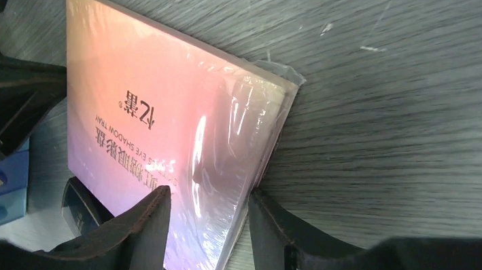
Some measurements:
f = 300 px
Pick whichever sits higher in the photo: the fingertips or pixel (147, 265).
The fingertips.
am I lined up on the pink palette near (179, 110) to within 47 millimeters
Yes
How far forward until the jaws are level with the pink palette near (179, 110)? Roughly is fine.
Approx. 3 centimeters.
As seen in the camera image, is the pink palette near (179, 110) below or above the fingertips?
Above.
